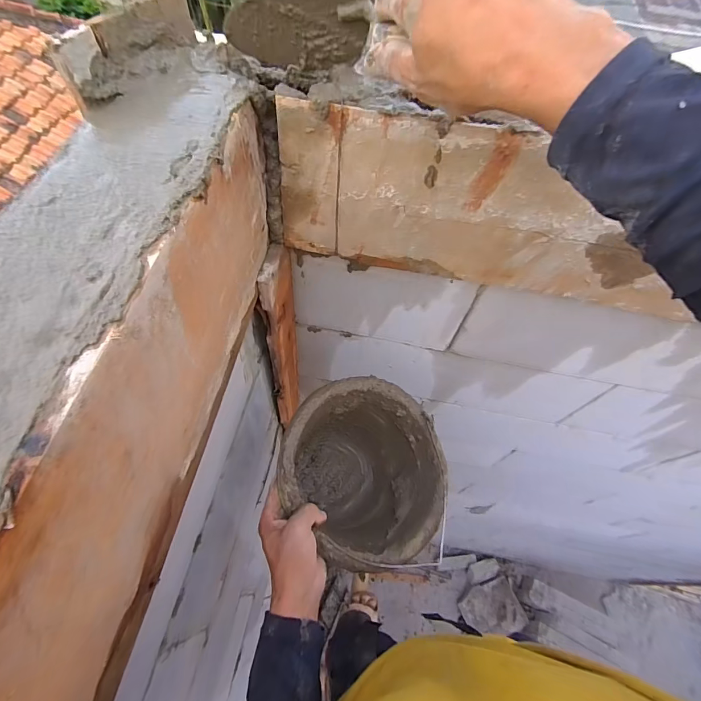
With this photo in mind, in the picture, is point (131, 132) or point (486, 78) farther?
point (131, 132)

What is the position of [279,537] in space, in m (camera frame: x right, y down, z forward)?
(-0.081, 0.214, 0.428)

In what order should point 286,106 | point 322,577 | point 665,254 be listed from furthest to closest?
point 322,577
point 286,106
point 665,254

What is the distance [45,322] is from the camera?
213mm

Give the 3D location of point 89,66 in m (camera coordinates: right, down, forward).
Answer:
(-0.213, -0.232, 0.306)

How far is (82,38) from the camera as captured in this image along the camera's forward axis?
29.6cm

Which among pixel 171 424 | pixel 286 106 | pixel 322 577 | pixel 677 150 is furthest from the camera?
pixel 322 577

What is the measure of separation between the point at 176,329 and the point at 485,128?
31.6 cm

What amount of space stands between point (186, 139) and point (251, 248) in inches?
4.85

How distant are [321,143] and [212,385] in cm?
26.0

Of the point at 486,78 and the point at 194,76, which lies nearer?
the point at 486,78

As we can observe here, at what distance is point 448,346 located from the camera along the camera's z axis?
0.66 metres

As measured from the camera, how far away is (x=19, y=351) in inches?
8.00

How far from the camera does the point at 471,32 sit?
0.22m

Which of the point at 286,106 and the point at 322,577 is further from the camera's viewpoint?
the point at 322,577

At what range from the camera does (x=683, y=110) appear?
0.18 metres

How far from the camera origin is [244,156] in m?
0.35

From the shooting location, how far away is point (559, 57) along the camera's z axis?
198 mm

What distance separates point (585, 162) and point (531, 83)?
0.05 m

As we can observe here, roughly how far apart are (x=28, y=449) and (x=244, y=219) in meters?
0.27

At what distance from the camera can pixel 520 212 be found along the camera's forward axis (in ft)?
1.30

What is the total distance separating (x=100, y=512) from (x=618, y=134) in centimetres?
35.4

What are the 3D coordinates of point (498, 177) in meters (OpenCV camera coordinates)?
(0.146, -0.170, 0.368)
